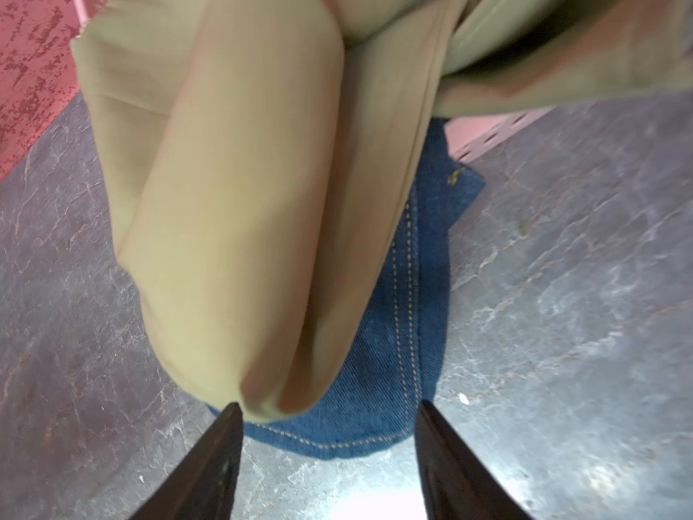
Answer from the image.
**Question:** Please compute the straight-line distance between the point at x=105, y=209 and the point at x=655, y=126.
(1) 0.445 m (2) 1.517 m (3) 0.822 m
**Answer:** (1) 0.445 m

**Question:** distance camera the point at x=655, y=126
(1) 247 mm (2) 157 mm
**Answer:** (2) 157 mm

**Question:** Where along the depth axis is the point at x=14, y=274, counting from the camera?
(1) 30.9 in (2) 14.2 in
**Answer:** (2) 14.2 in

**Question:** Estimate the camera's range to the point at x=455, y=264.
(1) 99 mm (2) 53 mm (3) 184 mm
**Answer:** (3) 184 mm

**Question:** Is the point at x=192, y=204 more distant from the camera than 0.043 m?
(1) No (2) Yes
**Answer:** (2) Yes

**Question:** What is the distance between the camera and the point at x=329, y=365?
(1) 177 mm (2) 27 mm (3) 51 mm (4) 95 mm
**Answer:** (4) 95 mm

